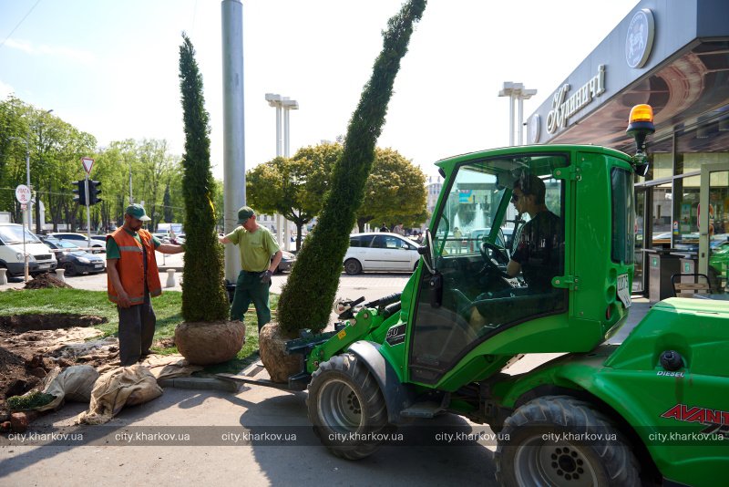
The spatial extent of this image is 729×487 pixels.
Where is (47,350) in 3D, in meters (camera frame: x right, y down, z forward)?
(-4.22, 1.43, 6.50)

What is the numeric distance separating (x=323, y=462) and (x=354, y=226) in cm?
255

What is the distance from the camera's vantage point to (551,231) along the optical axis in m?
2.94

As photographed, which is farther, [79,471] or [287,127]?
[287,127]

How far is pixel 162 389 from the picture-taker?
5.22 metres

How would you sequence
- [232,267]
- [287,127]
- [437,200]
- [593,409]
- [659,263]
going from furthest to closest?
1. [287,127]
2. [659,263]
3. [232,267]
4. [437,200]
5. [593,409]

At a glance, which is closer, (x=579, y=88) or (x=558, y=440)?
(x=558, y=440)

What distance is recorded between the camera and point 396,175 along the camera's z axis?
28438mm

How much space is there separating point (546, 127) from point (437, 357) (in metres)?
11.0

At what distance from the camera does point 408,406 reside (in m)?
3.51

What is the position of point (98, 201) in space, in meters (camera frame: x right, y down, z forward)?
(-7.91, -1.26, 14.51)

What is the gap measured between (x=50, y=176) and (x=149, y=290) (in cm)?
4044

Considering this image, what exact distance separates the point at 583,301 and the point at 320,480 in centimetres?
214

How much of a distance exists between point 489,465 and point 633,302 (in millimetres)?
8250

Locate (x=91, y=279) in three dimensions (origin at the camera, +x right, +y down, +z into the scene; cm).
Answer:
(-951, 125, 1698)

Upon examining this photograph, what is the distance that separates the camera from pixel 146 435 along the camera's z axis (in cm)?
414

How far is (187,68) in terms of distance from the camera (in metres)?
5.54

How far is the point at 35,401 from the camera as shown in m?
4.48

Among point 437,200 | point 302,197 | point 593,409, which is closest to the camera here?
point 593,409

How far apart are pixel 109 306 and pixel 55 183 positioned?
37581 millimetres

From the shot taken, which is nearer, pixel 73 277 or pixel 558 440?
pixel 558 440

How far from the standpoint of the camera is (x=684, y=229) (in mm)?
9641

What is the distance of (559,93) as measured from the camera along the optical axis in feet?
35.6
